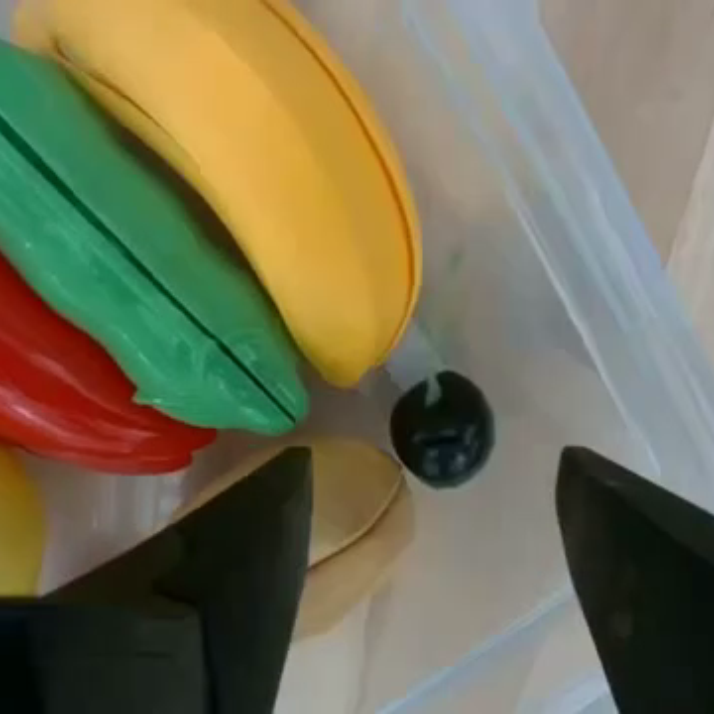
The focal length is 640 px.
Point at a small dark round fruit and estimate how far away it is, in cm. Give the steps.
Position in the image: (443, 429)
Edge pixels: (407, 467), (481, 392)
Span in pixels = √((481 − 407)² + (467 − 392)²) = 105 px
True span ≈ 2.2 cm
Distance = focal length × true span ÷ span in pixels = 640 × 2.2 ÷ 105 = 13.4 cm
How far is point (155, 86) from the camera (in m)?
0.104
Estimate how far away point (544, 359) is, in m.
0.160
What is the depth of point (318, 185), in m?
0.108
